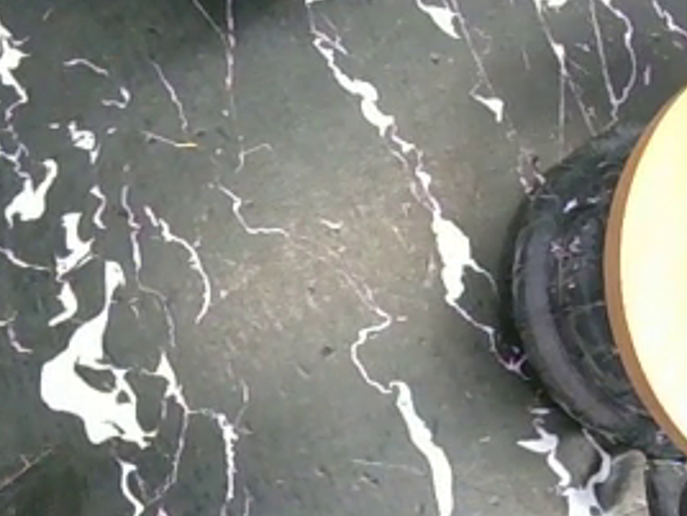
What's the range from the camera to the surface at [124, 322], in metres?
~0.323 metres
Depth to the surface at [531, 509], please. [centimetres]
~33.0 centimetres
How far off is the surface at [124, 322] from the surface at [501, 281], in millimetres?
~125 millimetres
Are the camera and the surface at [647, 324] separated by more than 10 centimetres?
yes
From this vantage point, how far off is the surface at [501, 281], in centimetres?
~34.0 centimetres
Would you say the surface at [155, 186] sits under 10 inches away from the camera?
no
